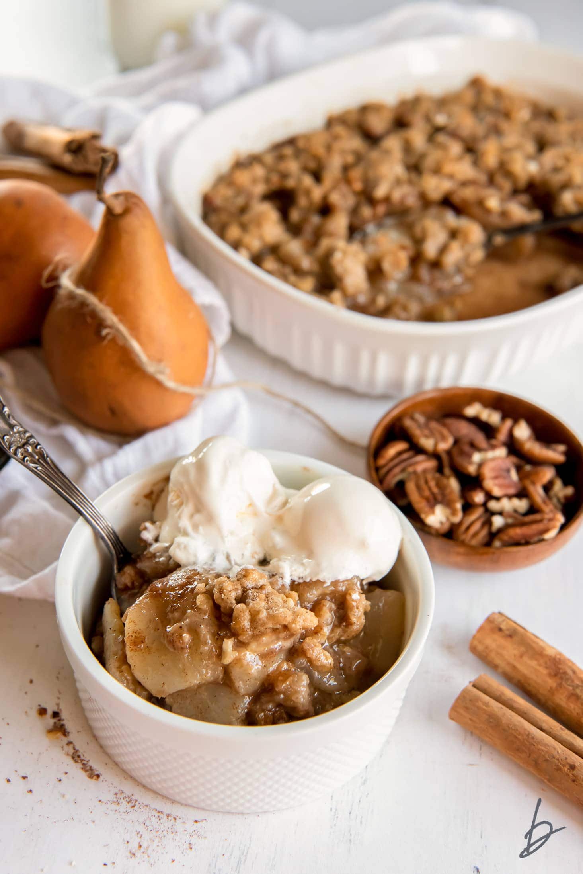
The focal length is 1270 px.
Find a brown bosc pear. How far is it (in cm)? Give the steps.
Position in the image: (140, 312)
Opposite edges: (124, 433), (127, 191)
Apparent span = √((127 - 124)² + (433 - 191)²) = 242 px
Real span ≈ 8.3 cm
Distance from the camera = focal length × real span / apparent span = 1270 × 8.3 / 242 = 43.6 cm
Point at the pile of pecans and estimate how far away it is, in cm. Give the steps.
Position in the image: (474, 477)
Opposite edges: (379, 451), (571, 500)
Apparent span = √((571 - 379)² + (500 - 451)²) = 198 px
Real span ≈ 6.9 cm
Distance from the camera = focal length × real span / apparent span = 1270 × 6.9 / 198 = 44.3 cm
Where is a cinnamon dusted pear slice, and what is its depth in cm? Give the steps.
Position in the image: (174, 634)
Opposite edges: (170, 694), (177, 570)
Apparent span = √((177 - 170)² + (694 - 570)²) = 124 px
Real span ≈ 3.5 cm
Distance from the camera = focal length × real span / apparent span = 1270 × 3.5 / 124 = 35.8 cm
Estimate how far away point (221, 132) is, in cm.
56.6
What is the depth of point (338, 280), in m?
0.499
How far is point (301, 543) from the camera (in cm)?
37.9
